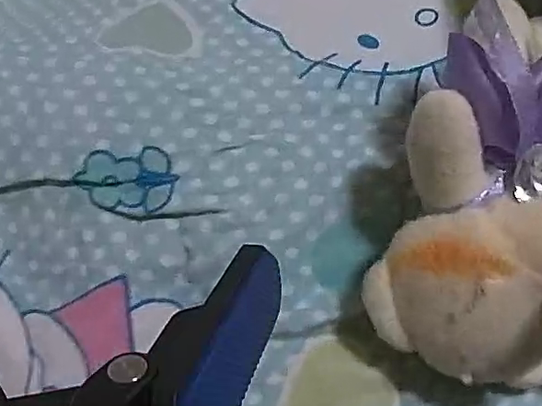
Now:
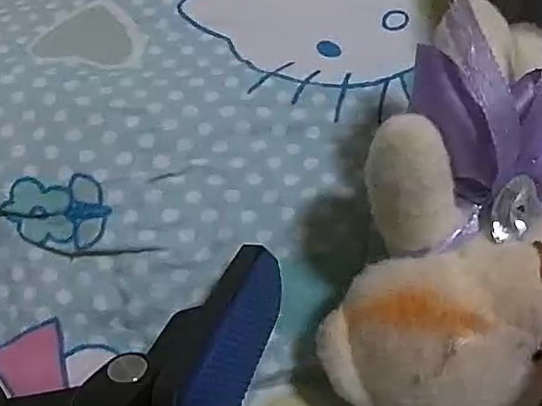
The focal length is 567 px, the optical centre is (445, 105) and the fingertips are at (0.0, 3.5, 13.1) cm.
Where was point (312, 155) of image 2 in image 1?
[355, 132]
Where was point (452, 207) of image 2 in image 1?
[481, 170]
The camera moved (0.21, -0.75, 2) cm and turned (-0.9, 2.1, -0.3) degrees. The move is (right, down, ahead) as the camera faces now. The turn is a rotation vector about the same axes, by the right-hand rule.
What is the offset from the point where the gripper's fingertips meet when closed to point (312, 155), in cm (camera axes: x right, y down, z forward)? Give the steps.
In image 1: (355, 132)
Lens distortion: small
Corrected for the turn = (355, 132) rotated by (0.9, -2.1, 0.3) degrees = (334, 123)
Disparity in y = 123 - 155 = -32 px
Pixels from centre = 123 - 105 = 18 px
Depth = (focal length * move down - pixels from centre * move ahead) / disparity = (567 * (-0.75) - 18 * 2) / (-32) = (-425.25 - 36) / (-32) = -461.25 / (-32) = 14.4 cm
Right of the camera = (x - centre x) * depth / focal length = (312 - 445) * 14.4 / 567 = -3.4 cm
Down from the camera = (y - centre y) * depth / focal length = (155 - 105) * 14.4 / 567 = 1.3 cm
From the fingertips = (right, down, depth) - fingertips = (-3.4, 1.3, 14.4) - (0.0, 3.5, 13.1) = (-3.4, -2.2, 1.3) cm
Between the fingers? no
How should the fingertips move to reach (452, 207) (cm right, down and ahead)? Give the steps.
In image 1: (481, 170)
Lens distortion: small
Corrected for the turn = (481, 170) rotated by (0.9, -2.1, 0.3) degrees = (460, 161)
Disparity in y = 161 - 207 = -46 px
Pixels from centre = 161 - 105 = 56 px
Depth = (focal length * move down - pixels from centre * move ahead) / disparity = (567 * (-0.75) - 56 * 2) / (-46) = (-425.25 - 112) / (-46) = -537.25 / (-46) = 11.7 cm
Right of the camera = (x - centre x) * depth / focal length = (452 - 445) * 11.7 / 567 = 0.1 cm
Down from the camera = (y - centre y) * depth / focal length = (207 - 105) * 11.7 / 567 = 2.1 cm
From the fingertips = (right, down, depth) - fingertips = (0.1, 2.1, 11.7) - (0.0, 3.5, 13.1) = (0.1, -1.4, -1.4) cm
Between the fingers? maybe
